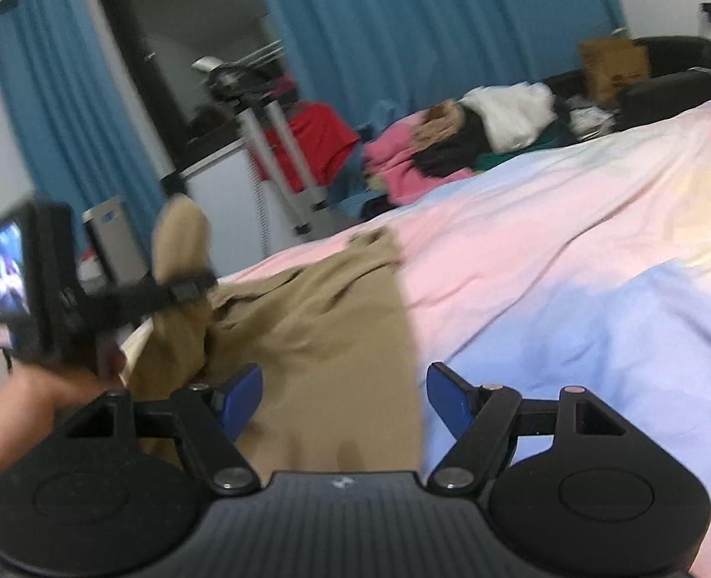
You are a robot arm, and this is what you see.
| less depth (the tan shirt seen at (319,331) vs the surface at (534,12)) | tan shirt seen at (319,331) |
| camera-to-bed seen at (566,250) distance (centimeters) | 32 |
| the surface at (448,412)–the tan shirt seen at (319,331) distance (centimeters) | 24 |
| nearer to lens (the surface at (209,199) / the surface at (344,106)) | surface at (344,106) |
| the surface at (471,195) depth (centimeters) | 47 |
